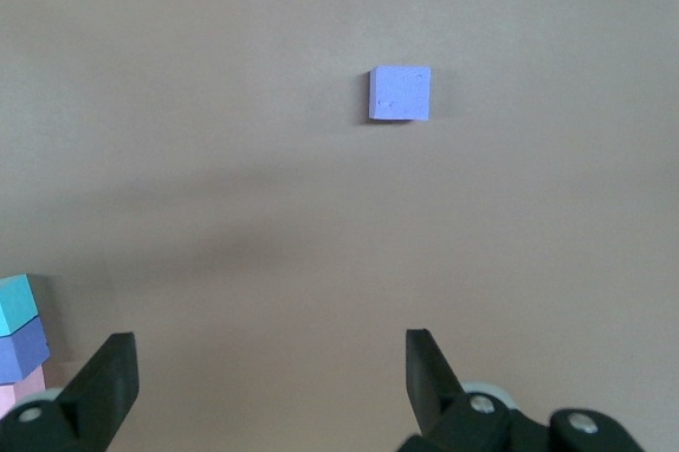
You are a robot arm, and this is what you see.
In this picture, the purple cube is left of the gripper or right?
right
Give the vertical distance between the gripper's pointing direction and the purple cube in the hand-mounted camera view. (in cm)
up: 10.2
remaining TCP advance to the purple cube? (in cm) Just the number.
36.1
